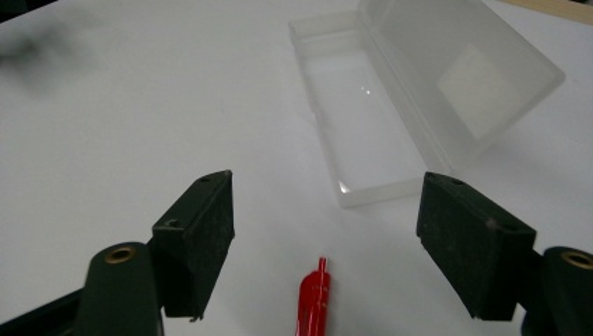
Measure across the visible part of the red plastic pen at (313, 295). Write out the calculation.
Real size ≈ 1.5 cm
Edges: (300, 295), (328, 297)
Size in the image = √((328 - 300)² + (297 - 295)²) = 28 px
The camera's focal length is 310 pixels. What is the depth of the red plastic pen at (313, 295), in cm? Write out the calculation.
Depth = focal length · real size / size in the image = 310 · 1.5 / 28 = 16.6 cm
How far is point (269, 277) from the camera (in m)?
0.178
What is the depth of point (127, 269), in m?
0.061
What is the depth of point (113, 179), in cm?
23.2
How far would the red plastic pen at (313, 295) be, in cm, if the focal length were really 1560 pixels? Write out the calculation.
Depth = focal length · real size / size in the image = 1560 · 1.5 / 28 = 83.6 cm
